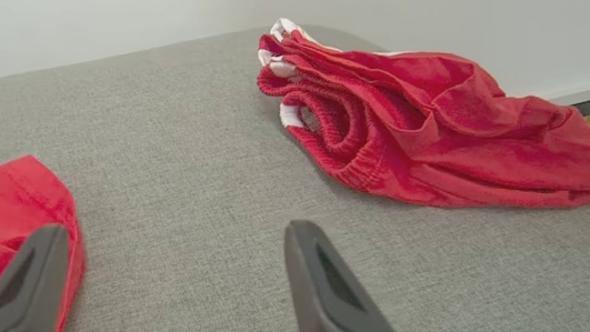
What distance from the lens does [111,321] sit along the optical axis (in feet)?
0.713

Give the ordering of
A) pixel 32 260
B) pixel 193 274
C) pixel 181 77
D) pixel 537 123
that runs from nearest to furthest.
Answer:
pixel 32 260, pixel 193 274, pixel 537 123, pixel 181 77

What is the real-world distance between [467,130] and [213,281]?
0.146 m

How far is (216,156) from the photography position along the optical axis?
32.1 cm

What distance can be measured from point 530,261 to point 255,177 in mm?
141

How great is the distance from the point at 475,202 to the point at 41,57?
0.521 m

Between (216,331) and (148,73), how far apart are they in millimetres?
274

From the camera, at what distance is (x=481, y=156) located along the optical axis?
0.986ft

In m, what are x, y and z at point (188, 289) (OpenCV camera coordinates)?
(-0.047, 0.055, 0.236)

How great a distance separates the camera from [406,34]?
0.826 meters

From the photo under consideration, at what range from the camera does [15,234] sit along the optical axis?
8.87 inches

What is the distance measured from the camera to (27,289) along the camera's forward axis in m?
0.082

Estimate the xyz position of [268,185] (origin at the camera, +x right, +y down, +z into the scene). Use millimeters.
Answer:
(-15, 11, 301)

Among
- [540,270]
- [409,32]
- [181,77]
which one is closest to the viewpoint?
[540,270]

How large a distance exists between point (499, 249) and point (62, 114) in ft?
0.925

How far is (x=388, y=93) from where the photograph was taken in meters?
0.299

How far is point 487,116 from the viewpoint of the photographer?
286mm

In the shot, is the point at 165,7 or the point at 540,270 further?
the point at 165,7

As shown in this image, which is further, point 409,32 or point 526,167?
point 409,32

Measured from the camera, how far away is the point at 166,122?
35.6cm

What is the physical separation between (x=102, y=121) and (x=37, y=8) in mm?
322

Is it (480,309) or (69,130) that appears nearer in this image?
(480,309)

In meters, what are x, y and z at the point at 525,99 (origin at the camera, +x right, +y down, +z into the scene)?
(0.116, -0.033, 0.309)
